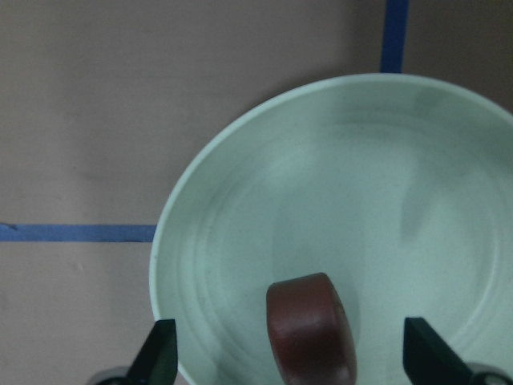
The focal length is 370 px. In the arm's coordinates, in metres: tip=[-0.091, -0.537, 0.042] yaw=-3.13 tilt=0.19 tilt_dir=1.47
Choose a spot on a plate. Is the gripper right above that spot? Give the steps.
Plate: pixel (371, 180)
Going straight down, the gripper lands at: (285, 307)
Gap right in the image ≈ 0.043 m
Gap up in the image ≈ 0.055 m
Image right, in the arm's axes = (cos(yaw), sin(yaw)) = (cos(-3.13), sin(-3.13)) = (-1.000, -0.012)
Image up, in the arm's axes = (-sin(yaw), cos(yaw)) = (0.012, -1.000)
Move = gap right × image right + gap up × image up = 0.043 × (-1.000, -0.012) + 0.055 × (0.012, -1.000) = (-0.042, -0.056) m
New position = tip + move = (-0.091, -0.537) + (-0.042, -0.056) = (-0.133, -0.593) m
Length of the move = √((-0.042)² + (-0.056)²) = 0.070 m
Lined up (within 0.02 m)? 0.070 ≥ 0.02, so no
